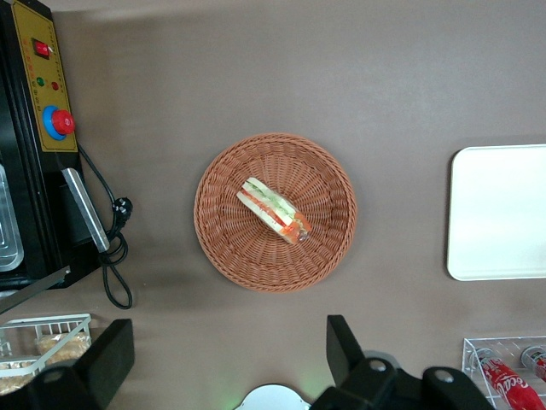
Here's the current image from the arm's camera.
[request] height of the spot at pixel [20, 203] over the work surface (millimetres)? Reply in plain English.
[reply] It's 142 millimetres up.
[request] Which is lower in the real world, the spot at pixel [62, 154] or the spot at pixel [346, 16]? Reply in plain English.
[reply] The spot at pixel [346, 16] is lower.
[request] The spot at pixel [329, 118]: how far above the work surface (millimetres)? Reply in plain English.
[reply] It's 0 millimetres up.
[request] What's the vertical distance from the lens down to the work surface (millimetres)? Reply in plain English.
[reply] It's 644 millimetres up.
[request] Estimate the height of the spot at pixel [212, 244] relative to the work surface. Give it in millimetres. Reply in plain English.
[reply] Its height is 43 millimetres.
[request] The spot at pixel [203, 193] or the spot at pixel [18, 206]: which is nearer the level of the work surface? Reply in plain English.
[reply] The spot at pixel [203, 193] is lower.
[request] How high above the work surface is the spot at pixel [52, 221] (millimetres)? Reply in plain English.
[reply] It's 120 millimetres up.
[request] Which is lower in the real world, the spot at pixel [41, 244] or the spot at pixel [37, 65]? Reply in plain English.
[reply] The spot at pixel [37, 65] is lower.
